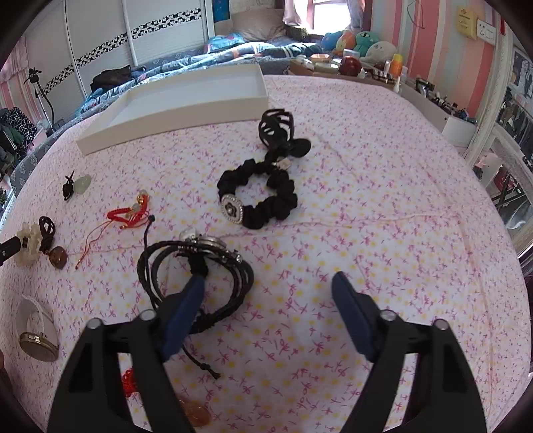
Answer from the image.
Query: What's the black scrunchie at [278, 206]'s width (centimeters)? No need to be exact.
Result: Maybe 6 cm.
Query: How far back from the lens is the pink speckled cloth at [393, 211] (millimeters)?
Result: I'd estimate 161 mm.
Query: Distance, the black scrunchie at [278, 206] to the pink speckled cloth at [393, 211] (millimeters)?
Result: Roughly 107 mm.
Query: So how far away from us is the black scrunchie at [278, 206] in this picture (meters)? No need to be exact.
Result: 0.15 m or so.
